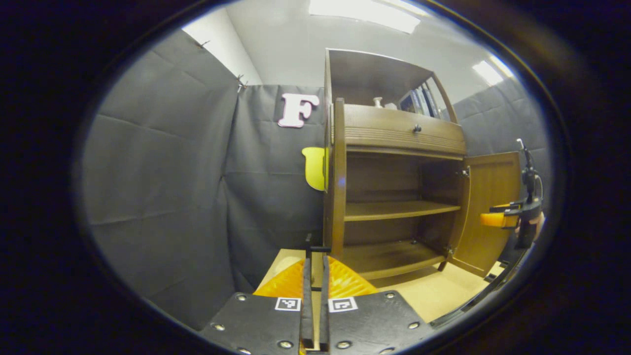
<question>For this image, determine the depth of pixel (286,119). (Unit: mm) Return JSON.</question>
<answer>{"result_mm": 1050}</answer>
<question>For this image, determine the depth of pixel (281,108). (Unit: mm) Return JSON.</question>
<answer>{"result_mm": 1047}</answer>
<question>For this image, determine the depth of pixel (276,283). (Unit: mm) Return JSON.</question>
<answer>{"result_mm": 89}</answer>
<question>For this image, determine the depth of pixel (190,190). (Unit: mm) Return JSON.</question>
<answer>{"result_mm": 567}</answer>
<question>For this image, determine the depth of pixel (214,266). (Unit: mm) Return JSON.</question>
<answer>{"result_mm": 581}</answer>
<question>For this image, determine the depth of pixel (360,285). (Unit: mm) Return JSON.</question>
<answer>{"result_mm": 82}</answer>
